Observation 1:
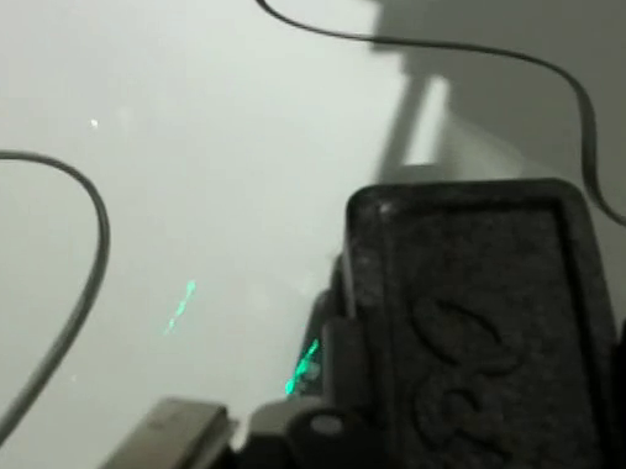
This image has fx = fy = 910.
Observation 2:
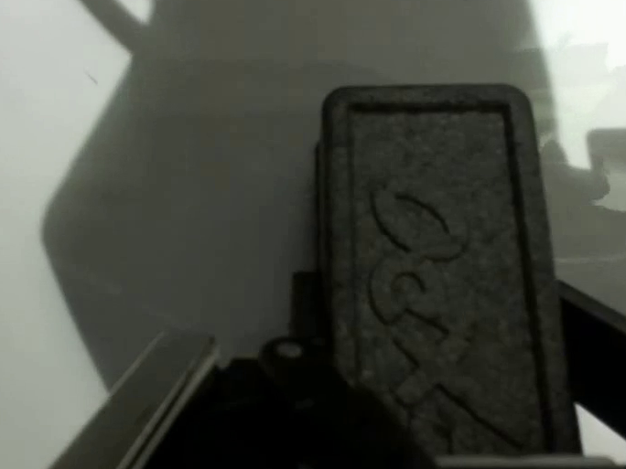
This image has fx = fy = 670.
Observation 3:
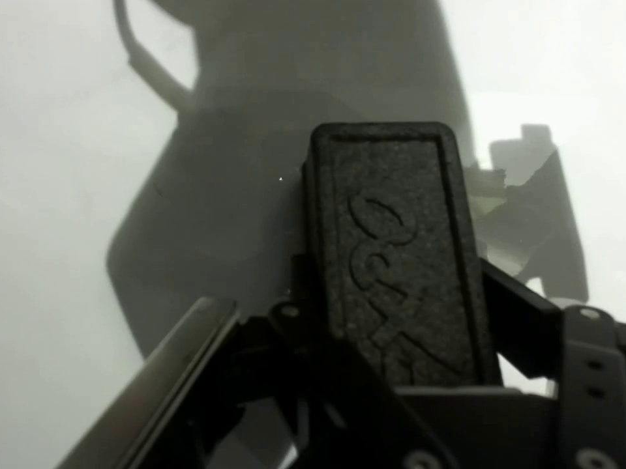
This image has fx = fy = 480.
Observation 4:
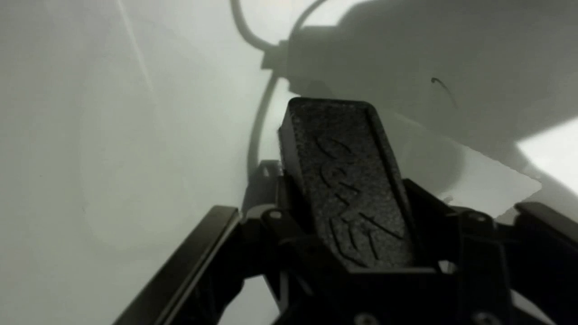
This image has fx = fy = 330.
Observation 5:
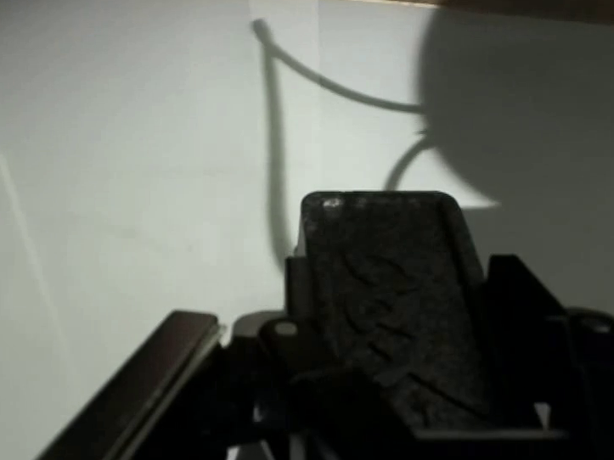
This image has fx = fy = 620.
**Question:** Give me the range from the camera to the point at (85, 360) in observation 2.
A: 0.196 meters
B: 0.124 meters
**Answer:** A

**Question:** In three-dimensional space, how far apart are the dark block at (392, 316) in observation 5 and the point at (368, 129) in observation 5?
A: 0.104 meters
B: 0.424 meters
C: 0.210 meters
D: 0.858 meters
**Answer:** C

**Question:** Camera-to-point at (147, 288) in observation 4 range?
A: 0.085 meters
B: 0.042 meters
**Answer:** A

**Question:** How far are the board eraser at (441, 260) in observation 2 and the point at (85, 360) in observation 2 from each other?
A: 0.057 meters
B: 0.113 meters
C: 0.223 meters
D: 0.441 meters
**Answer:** B

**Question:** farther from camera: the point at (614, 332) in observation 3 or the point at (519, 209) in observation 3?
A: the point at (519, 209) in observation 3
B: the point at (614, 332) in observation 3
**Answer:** A

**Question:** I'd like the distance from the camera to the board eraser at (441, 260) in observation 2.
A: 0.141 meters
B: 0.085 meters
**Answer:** A

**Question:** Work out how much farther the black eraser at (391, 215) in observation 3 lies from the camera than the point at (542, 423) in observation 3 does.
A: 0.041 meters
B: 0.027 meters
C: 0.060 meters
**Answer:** C

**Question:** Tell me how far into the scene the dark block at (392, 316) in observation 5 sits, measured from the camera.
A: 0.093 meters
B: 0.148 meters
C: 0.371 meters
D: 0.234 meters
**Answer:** B

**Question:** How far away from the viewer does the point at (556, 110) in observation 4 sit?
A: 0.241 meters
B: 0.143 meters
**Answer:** A

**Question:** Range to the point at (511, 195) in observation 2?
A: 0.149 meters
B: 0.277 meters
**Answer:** A

